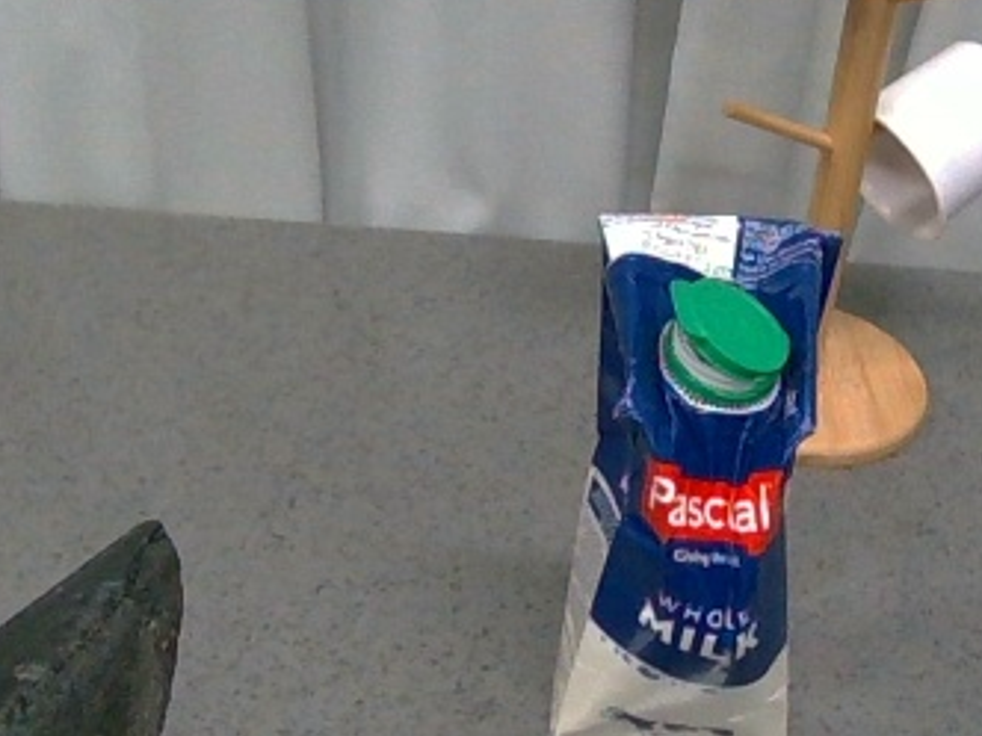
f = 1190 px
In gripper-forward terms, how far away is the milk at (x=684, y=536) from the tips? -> 6 in.
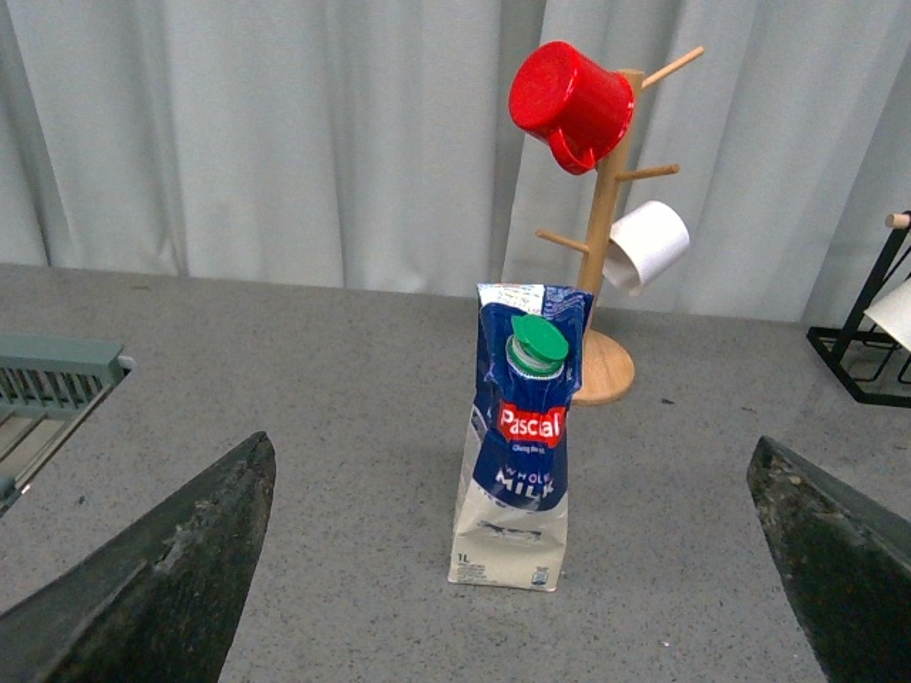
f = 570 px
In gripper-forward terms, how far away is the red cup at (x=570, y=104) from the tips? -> 14 in.
